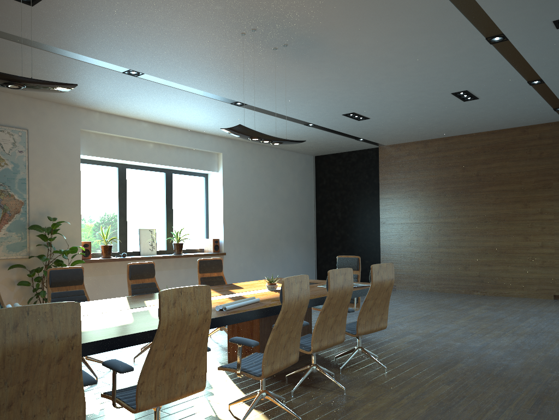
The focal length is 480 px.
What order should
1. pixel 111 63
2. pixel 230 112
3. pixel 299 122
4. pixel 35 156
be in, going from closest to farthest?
pixel 111 63, pixel 35 156, pixel 230 112, pixel 299 122

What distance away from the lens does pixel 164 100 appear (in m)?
8.09

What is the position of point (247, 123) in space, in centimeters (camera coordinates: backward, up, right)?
(-988, 221, -65)

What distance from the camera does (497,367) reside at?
16.7ft

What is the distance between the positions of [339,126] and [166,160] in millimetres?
3699

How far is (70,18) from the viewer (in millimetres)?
5023

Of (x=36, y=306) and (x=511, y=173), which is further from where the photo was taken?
(x=511, y=173)

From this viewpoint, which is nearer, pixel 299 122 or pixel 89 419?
pixel 89 419

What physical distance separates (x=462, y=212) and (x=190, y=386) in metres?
9.60

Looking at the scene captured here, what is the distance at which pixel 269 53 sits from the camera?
609 centimetres

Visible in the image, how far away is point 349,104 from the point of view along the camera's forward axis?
8498 millimetres

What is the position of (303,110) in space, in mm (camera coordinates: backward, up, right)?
(-8901, 2235, 447)

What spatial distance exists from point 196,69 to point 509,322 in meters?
6.08

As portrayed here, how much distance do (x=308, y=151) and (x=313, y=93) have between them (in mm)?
5397

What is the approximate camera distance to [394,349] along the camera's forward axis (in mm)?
5998

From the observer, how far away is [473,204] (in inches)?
439

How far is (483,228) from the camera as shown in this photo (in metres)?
11.0

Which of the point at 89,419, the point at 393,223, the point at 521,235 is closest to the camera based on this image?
the point at 89,419

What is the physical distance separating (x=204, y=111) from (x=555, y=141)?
7.25 m

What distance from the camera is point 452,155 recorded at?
1145cm

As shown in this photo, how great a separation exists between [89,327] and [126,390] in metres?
0.54

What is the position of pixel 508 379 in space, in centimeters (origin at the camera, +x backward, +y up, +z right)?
(-470, -143, 223)

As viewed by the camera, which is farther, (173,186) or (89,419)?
(173,186)
